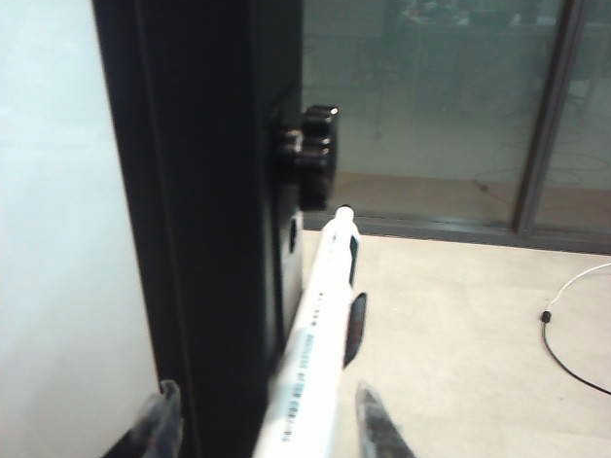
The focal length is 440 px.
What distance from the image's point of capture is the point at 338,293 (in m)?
0.127

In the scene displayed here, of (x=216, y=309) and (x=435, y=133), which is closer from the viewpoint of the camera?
(x=216, y=309)

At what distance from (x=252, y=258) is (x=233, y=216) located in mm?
10

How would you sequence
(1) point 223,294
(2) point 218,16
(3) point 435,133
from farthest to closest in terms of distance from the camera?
(3) point 435,133 → (1) point 223,294 → (2) point 218,16

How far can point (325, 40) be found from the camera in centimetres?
135.7

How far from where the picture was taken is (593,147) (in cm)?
148.8

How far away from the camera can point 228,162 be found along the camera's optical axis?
83 mm

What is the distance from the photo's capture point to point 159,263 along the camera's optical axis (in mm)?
102

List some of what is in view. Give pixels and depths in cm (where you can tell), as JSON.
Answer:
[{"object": "glossy pale grey-white whiteboard", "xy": [51, 238]}, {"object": "slim white plastic pen", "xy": [318, 334], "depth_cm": 11.1}]

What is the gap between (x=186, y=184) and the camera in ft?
0.285

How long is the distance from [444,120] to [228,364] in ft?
4.882

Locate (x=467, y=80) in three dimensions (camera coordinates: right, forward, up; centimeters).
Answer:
(51.1, 139.5, 47.0)

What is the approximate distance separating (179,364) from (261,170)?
2.30 inches

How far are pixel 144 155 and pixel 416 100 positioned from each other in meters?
1.457

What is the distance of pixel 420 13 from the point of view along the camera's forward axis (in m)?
1.316

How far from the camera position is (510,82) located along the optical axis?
138.9 cm

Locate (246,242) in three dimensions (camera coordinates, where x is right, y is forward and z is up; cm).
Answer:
(-1.2, 9.1, -0.3)
